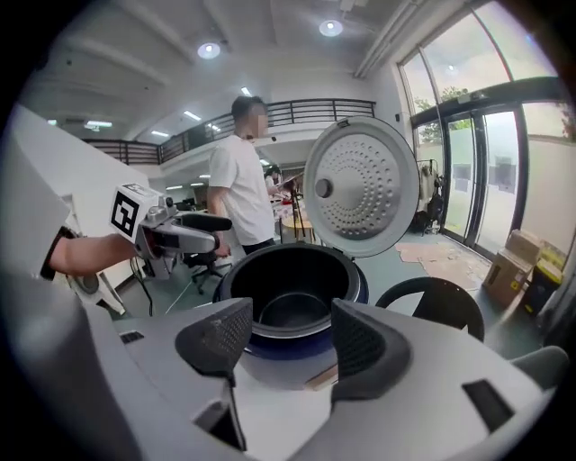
Prompt: Of the point at (385,217) and the point at (312,109), which one is farther from the camera?
1: the point at (385,217)
2: the point at (312,109)
Response: 2: the point at (312,109)

Prompt: Tell me: the point at (316,112) or the point at (319,208), which is nearer the camera?
1: the point at (319,208)
2: the point at (316,112)
Response: 1: the point at (319,208)

Prompt: For this image, is the point at (281,134) less than 2.9 meters away from the camera?
1: No
2: Yes
Response: 1: No

Prompt: The point at (278,113) is how far from the camera?
1: 3.59 meters
2: 2.08 meters
Response: 1: 3.59 meters

Prompt: Depth to the point at (398,212), please.
1: 0.12 meters
2: 0.19 meters
Response: 2: 0.19 meters

